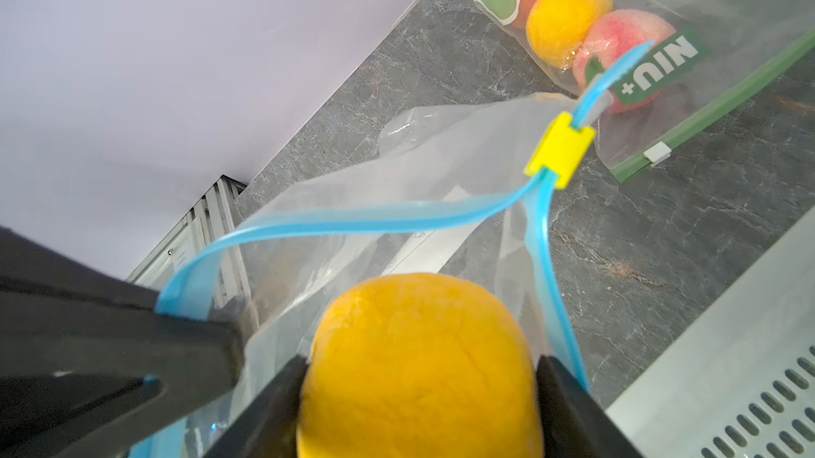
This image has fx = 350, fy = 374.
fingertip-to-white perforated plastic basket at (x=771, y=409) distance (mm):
249
